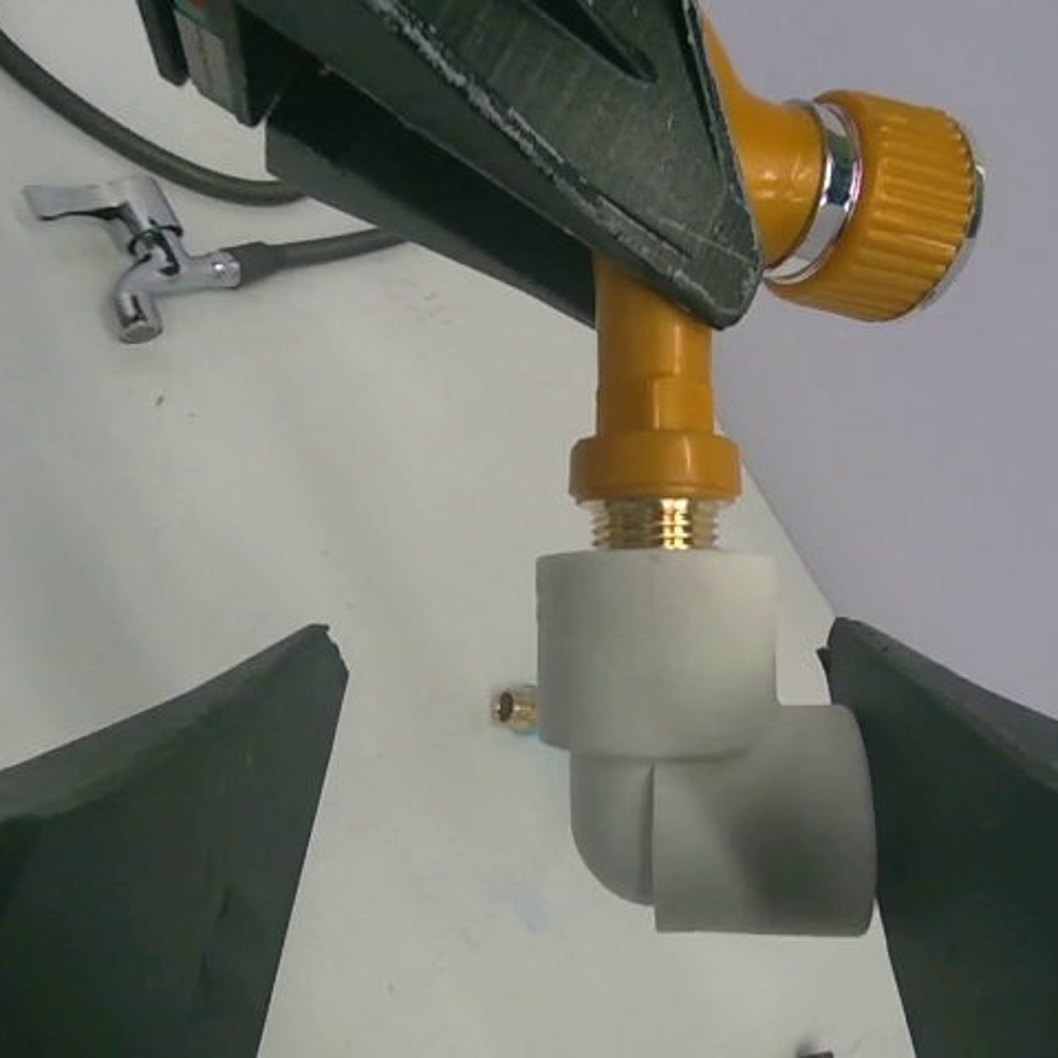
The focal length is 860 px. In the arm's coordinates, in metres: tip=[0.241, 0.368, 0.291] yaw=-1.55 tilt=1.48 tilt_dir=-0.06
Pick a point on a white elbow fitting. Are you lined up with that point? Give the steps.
White elbow fitting: at (710, 750)
Going straight down, the gripper lands at: (582, 641)
Gap right in the picture: about -0.002 m
Gap up in the picture: about -0.027 m
Picture right, in the arm's axes = (cos(yaw), sin(yaw)) = (cos(-1.55), sin(-1.55)) = (0.021, -1.000)
Picture up, in the arm's axes = (-sin(yaw), cos(yaw)) = (1.000, 0.021)
Move = gap right * picture right + gap up * picture up = -0.002 * (0.021, -1.000) + (-0.027) * (1.000, 0.021) = (-0.027, 0.001) m
Target = tip + move = (0.241, 0.368) + (-0.027, 0.001) = (0.214, 0.369) m
Length of the move = sqrt((-0.027)^2 + 0.001^2) = 0.027 m
Lined up (within 0.02 m)? 0.027 >= 0.02, so no
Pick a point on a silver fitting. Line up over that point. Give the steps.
Silver fitting: at (137, 261)
Going straight down, the gripper lands at: (582, 641)
Gap right in the picture: about -0.084 m
Gap up in the picture: about 0.284 m
Picture right, in the arm's axes = (cos(yaw), sin(yaw)) = (cos(-1.55), sin(-1.55)) = (0.021, -1.000)
Picture up, in the arm's axes = (-sin(yaw), cos(yaw)) = (1.000, 0.021)
Move = gap right * picture right + gap up * picture up = -0.084 * (0.021, -1.000) + 0.284 * (1.000, 0.021) = (0.282, 0.090) m
Target = tip + move = (0.241, 0.368) + (0.282, 0.090) = (0.523, 0.458) m
Length of the move = sqrt(0.282^2 + 0.090^2) = 0.296 m
Lined up before the move (within 0.02 m)? 0.296 >= 0.02, so no
